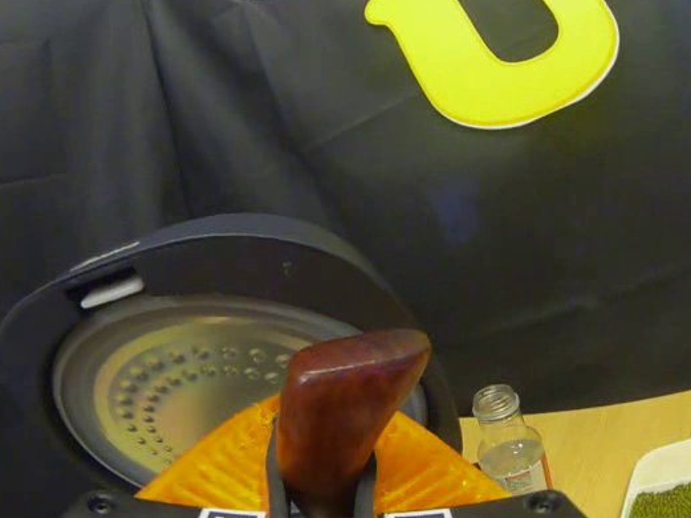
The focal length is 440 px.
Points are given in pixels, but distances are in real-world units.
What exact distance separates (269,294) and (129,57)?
3.121ft

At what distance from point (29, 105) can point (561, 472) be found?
1083 millimetres

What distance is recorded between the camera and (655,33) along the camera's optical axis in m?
0.322

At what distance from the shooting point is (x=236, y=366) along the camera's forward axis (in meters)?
0.169

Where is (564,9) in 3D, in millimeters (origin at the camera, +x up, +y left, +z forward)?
(320, -266, 367)

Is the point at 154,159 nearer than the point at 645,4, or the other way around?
the point at 645,4

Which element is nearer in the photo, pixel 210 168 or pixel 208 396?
pixel 208 396

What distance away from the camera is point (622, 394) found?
1.501 feet

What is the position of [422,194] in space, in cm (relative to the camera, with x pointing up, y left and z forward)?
(9.2, -9.8, 52.8)

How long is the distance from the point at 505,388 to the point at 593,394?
28.1 centimetres

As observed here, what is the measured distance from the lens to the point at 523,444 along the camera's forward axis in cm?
30.1

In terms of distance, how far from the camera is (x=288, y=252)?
0.134m

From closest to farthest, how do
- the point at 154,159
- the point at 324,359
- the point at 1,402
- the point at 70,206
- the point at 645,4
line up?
1. the point at 324,359
2. the point at 645,4
3. the point at 1,402
4. the point at 70,206
5. the point at 154,159

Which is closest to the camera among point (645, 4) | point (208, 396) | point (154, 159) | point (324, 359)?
point (324, 359)

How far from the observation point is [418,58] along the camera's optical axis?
476 mm

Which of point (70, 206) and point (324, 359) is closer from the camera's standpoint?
point (324, 359)

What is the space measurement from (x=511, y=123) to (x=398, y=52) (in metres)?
0.186

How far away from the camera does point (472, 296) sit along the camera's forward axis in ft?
1.757

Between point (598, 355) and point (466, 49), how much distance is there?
46.7 cm

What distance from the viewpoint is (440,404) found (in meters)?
0.160

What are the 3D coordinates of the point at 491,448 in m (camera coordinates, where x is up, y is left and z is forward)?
(-0.184, -0.123, 0.311)

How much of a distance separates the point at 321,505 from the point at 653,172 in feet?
1.596

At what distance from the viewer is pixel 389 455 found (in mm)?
103
